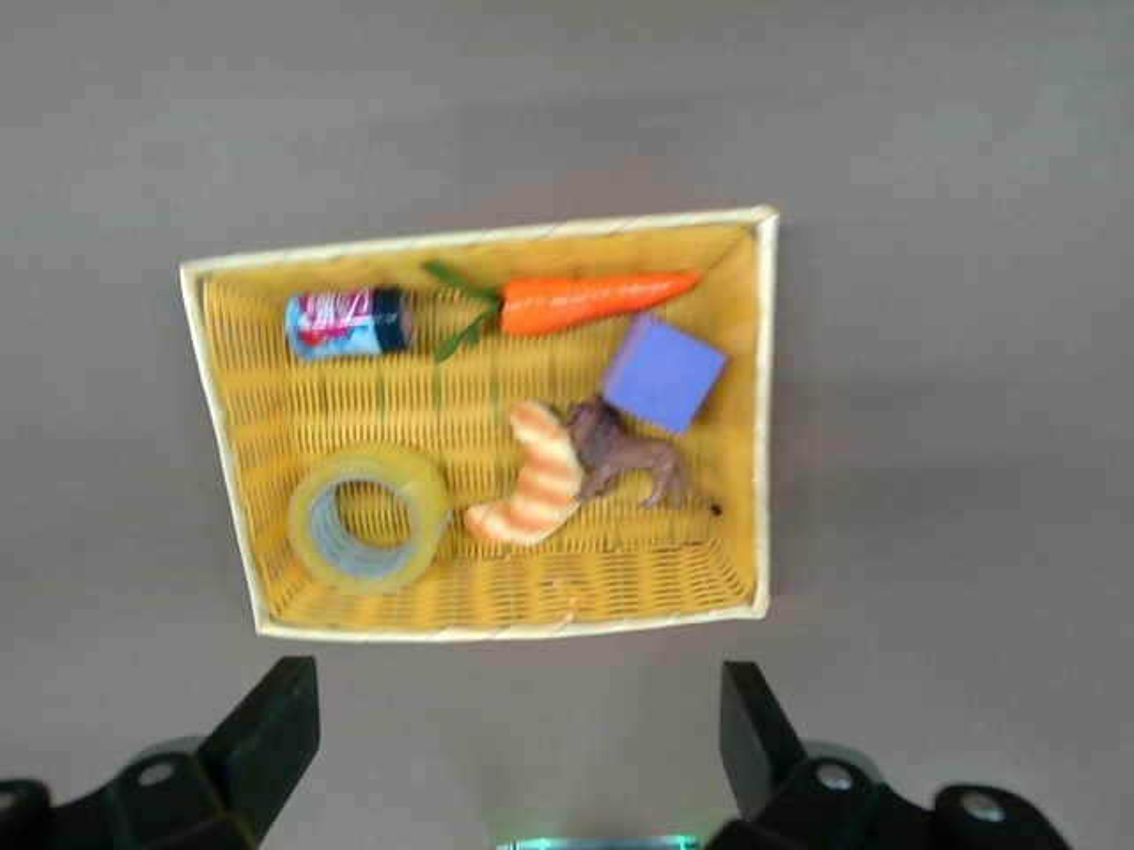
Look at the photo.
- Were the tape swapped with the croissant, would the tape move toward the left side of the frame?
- no
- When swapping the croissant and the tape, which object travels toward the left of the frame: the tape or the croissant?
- the croissant
